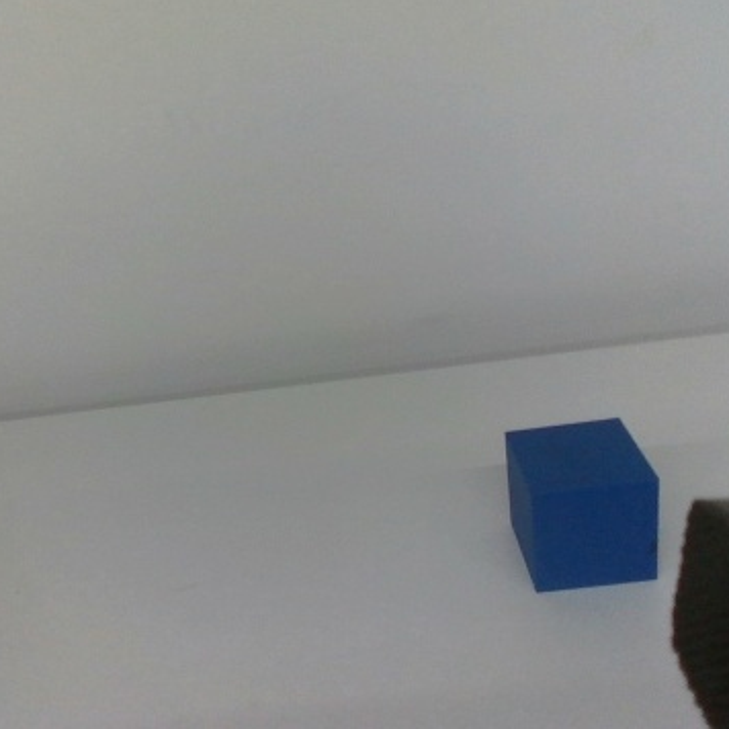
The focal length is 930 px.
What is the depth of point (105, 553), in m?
0.462
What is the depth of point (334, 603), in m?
0.405
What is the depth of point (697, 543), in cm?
11.3
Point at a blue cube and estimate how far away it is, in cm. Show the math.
Position in the image: (582, 506)
Edges: (576, 424), (595, 587)
Span in pixels = √((595 - 576)² + (587 - 424)²) = 164 px
True span ≈ 6.8 cm
Depth = focal length · true span / span in pixels = 930 · 6.8 / 164 = 38.6 cm
